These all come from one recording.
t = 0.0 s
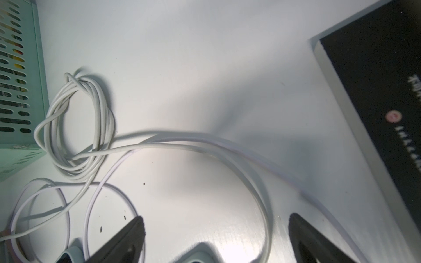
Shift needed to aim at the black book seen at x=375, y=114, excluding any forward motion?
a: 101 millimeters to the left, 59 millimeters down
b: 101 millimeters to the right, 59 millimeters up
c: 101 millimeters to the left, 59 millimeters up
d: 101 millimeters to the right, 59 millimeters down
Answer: b: 101 millimeters to the right, 59 millimeters up
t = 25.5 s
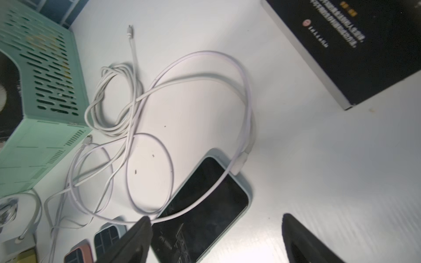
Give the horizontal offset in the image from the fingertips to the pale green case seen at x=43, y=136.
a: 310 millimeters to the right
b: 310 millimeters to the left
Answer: b: 310 millimeters to the left
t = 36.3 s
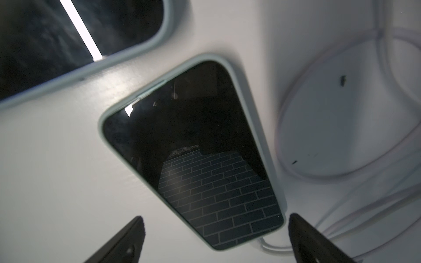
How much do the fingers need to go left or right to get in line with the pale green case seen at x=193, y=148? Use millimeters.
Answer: 13 millimeters to the left
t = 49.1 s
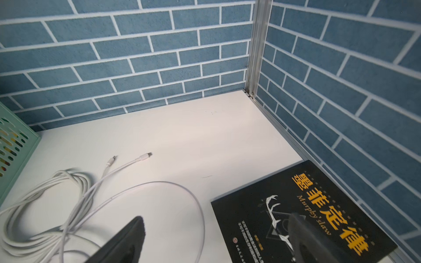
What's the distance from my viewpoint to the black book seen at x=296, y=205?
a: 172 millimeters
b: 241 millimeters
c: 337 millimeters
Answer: b: 241 millimeters
